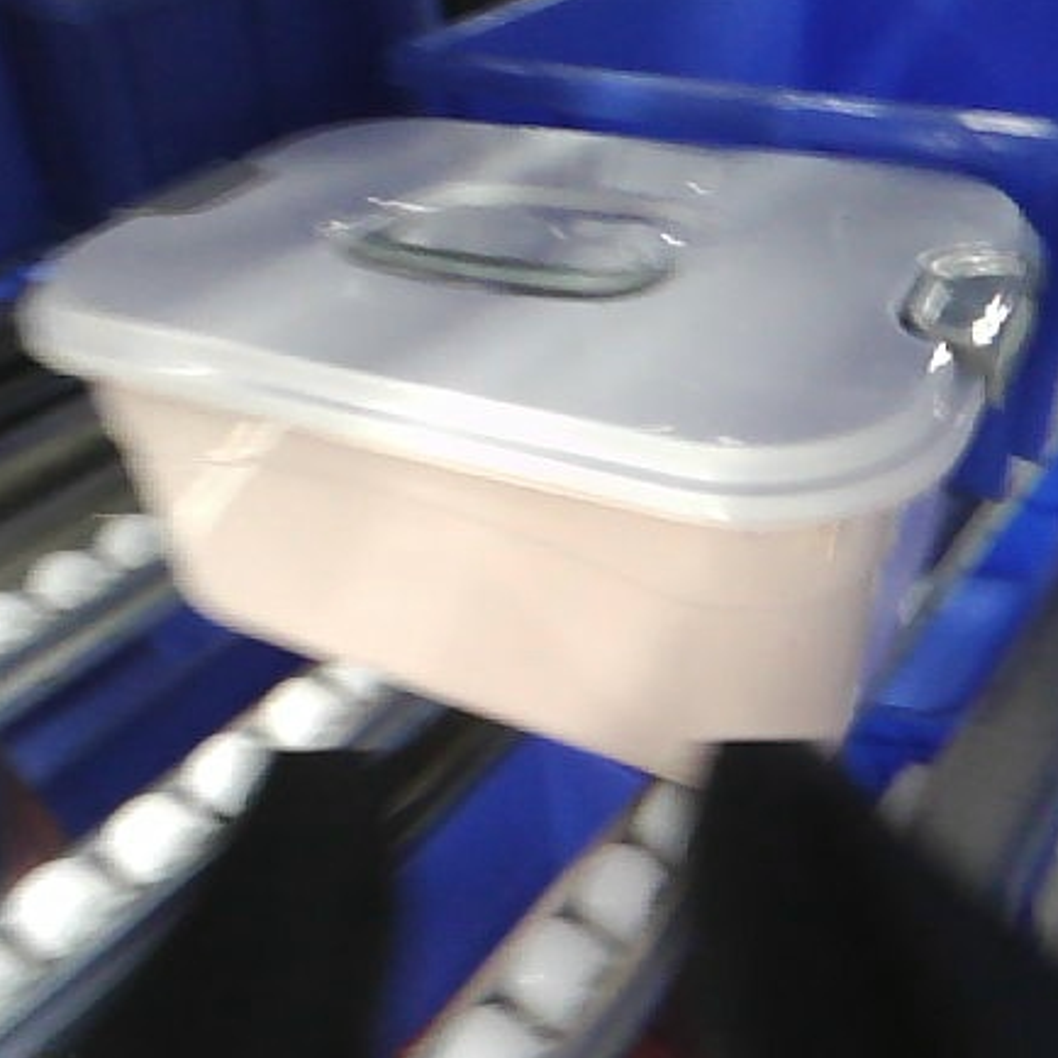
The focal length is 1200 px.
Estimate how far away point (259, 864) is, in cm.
10.1
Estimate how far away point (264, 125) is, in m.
0.784
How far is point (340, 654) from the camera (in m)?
0.452
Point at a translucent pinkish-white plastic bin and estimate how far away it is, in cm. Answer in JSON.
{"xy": [527, 459], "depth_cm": 32.2}
